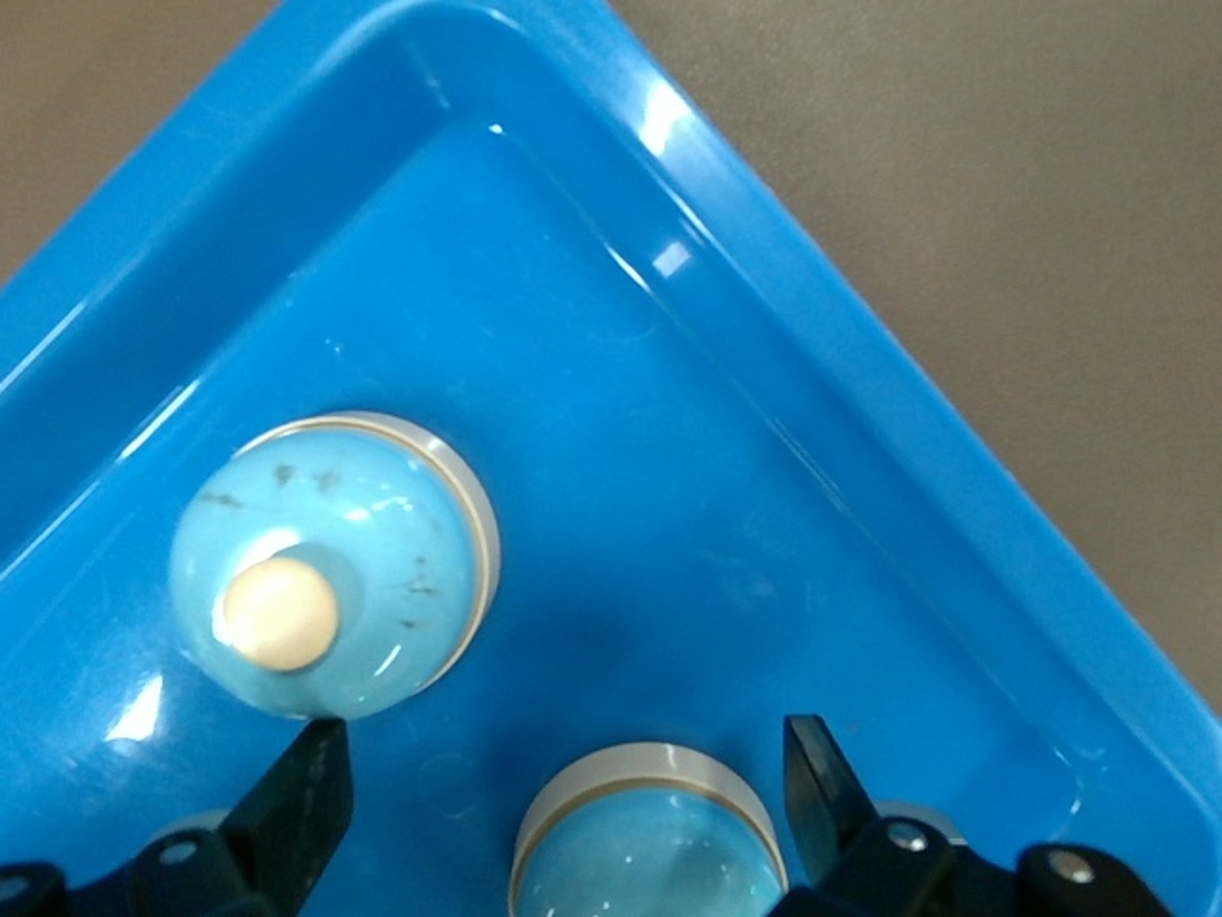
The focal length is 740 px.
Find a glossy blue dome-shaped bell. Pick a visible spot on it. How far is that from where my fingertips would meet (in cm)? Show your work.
Where the fingertips would meet: at (566, 730), depth: about 16.4 cm
Glossy blue dome-shaped bell: at (337, 562), depth: about 13.0 cm
Forward = object depth - fingertip depth = 13.0 - 16.4 = -3.4 cm
Right of the fingertips: about -3.8 cm
Down from the fingertips: about -4.2 cm
Total distance = sqrt(forward^2 + right^2 + down^2) = sqrt((-3.4)^2 + (-3.8)^2 + (-4.2)^2) = 6.6 cm
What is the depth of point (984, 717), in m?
0.17
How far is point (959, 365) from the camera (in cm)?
16.5
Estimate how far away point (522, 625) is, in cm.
17.0
